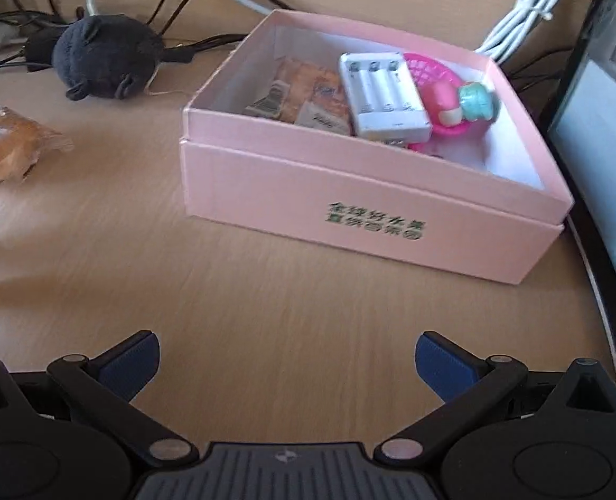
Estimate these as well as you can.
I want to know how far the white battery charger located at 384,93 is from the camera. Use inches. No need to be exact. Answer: 10 in from the camera.
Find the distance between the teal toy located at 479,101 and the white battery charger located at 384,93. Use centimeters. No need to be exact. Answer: Roughly 7 cm in a straight line.
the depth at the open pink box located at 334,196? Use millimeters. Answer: The open pink box located at 334,196 sits about 180 mm away.
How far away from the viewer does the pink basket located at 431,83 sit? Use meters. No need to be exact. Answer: Roughly 0.26 m from the viewpoint.
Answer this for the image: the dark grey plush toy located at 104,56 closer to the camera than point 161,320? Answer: no
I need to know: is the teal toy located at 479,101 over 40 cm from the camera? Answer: no
